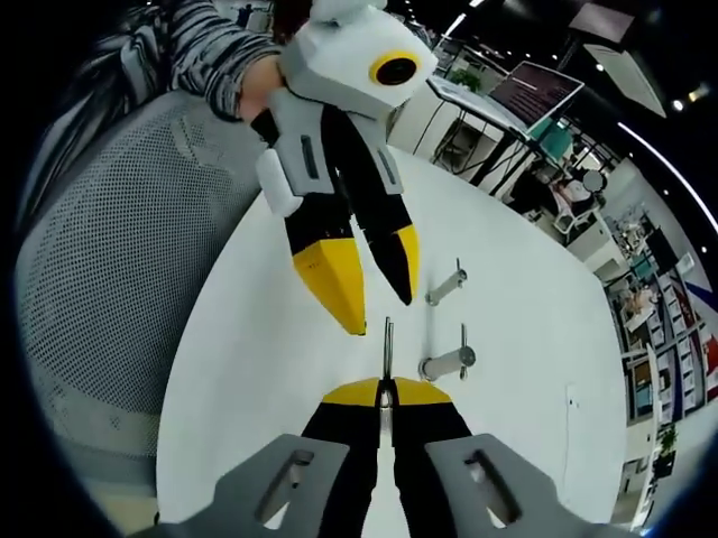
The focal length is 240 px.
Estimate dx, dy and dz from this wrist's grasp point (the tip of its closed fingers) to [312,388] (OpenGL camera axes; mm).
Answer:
(-59, -39, -62)

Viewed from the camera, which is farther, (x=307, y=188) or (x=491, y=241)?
(x=491, y=241)

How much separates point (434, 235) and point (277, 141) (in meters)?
0.30

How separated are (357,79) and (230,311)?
212 mm

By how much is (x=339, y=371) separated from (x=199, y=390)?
0.439 feet

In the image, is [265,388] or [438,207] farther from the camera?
[438,207]

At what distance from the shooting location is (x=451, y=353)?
197mm

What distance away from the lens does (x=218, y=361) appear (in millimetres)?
166

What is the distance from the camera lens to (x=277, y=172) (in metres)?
0.09

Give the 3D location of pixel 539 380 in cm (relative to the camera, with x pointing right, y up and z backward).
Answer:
(25.9, -16.8, -28.2)

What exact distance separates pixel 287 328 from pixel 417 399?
155 millimetres

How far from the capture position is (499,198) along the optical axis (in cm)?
200.6

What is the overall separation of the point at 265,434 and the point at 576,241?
3678mm

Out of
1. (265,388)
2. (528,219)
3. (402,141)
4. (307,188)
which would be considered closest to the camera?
(307,188)

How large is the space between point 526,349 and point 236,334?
388 mm

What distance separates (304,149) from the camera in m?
0.10

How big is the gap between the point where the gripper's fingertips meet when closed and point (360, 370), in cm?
9.3

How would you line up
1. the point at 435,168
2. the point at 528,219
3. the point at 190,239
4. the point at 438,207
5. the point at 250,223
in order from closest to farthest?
the point at 190,239
the point at 250,223
the point at 438,207
the point at 435,168
the point at 528,219

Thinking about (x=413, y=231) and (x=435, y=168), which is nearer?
(x=413, y=231)

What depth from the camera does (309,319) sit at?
0.720 ft

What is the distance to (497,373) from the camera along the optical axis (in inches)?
10.35

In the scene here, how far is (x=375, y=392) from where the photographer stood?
96 millimetres

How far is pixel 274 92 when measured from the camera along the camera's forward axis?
0.278ft

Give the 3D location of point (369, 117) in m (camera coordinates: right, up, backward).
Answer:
(-0.004, 0.106, -0.135)

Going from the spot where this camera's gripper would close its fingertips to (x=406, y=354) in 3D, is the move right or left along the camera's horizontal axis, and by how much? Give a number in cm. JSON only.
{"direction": "right", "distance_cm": 2.9}

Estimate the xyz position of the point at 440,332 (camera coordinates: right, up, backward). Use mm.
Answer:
(76, -68, -266)

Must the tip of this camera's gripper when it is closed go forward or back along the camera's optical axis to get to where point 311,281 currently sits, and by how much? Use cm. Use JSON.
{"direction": "back", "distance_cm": 1.8}
